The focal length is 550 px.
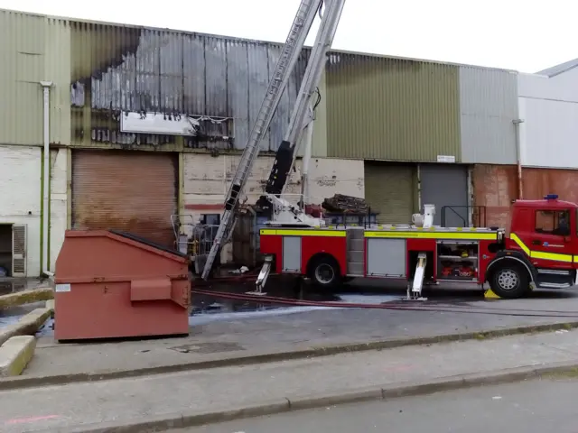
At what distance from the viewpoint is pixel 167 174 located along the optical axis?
2106cm

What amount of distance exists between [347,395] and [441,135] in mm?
21010

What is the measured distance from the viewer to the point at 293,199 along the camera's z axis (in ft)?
67.3

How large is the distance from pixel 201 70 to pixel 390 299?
500 inches

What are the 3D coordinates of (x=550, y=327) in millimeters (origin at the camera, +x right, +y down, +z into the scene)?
(4387, 1871, 9188)

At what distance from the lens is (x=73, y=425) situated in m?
4.96

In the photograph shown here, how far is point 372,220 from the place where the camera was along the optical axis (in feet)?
64.3

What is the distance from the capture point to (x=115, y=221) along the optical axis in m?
20.2

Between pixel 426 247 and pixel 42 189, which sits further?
pixel 42 189

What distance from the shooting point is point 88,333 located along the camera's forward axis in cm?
815

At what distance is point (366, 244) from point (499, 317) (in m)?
4.75

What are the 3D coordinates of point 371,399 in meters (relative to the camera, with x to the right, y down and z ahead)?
(0.89, 1.96, 5.88)

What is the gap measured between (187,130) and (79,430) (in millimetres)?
17095

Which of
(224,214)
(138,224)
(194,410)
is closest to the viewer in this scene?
(194,410)

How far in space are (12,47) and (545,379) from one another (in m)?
19.3

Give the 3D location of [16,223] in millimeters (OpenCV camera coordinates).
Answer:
(-9417, 234, 18938)

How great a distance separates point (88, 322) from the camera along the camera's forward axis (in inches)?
321

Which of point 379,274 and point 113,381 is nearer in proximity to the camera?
point 113,381

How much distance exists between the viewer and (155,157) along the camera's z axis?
68.6ft

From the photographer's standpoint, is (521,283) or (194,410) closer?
(194,410)

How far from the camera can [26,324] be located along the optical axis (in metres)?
8.86

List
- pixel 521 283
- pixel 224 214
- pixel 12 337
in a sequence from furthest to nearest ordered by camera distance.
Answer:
pixel 224 214, pixel 521 283, pixel 12 337

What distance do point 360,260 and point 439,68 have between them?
1423 centimetres
